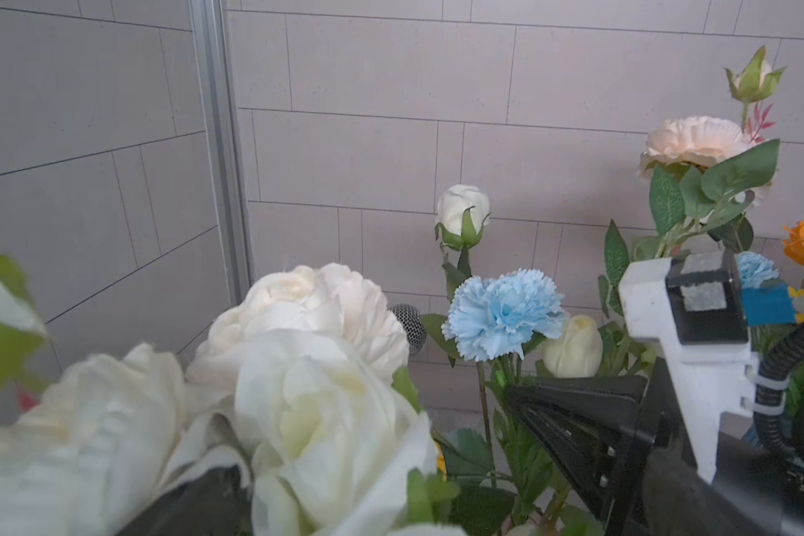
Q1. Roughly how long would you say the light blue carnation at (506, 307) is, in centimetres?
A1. 6.9cm or so.

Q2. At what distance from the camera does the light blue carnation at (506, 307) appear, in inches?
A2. About 9.6in.

